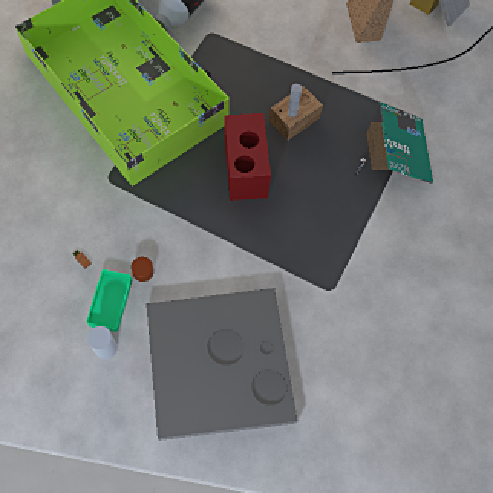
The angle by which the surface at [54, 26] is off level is 89°.
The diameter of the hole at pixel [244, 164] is 27 millimeters.
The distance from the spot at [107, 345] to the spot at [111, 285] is 106 millimeters.
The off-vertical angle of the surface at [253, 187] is 0°.
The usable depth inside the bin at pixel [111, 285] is 11 millimeters.
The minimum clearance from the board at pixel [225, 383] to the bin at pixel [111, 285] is 29 millimeters.
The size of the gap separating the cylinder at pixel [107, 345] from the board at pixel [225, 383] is 43 millimeters.
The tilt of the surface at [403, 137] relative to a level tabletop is 32°.
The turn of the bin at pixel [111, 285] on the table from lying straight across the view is 79°.
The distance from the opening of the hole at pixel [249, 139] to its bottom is 30 millimeters.
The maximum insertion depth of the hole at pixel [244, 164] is 37 millimeters.
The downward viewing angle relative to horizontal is 67°.
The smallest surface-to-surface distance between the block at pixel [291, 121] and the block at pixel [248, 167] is 28 millimeters.
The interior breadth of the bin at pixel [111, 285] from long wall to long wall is 38 millimeters.
